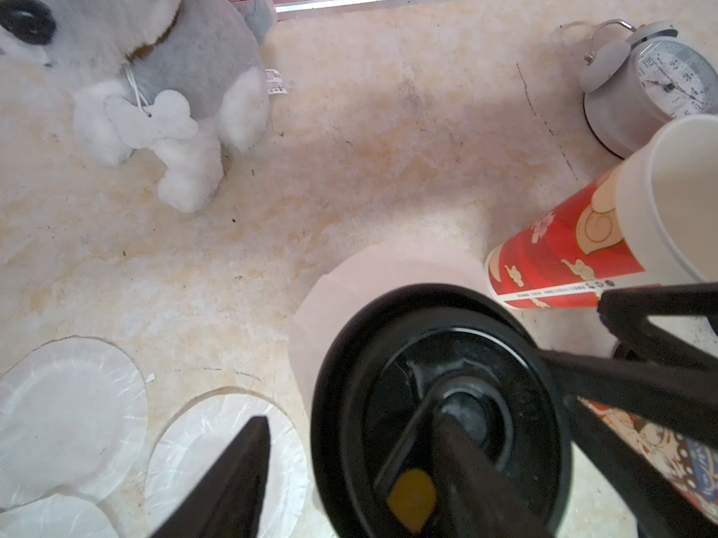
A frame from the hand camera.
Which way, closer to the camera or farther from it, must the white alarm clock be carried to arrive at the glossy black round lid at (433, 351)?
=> closer
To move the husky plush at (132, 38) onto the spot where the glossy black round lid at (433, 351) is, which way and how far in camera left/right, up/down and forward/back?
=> 13.9 cm to the right / 13.3 cm down / 6.9 cm back
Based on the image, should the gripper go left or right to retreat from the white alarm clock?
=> left
